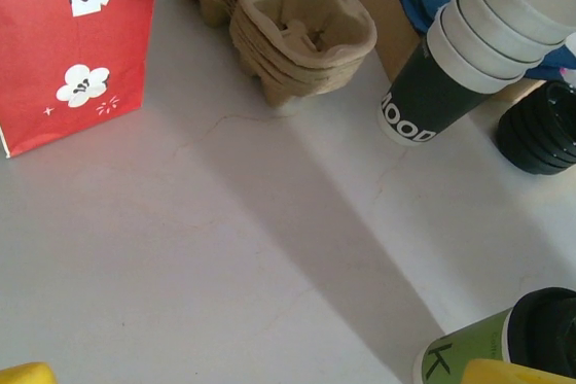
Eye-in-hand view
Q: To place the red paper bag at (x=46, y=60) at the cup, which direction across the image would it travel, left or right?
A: Right.
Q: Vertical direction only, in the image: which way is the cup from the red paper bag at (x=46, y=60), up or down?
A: Down.
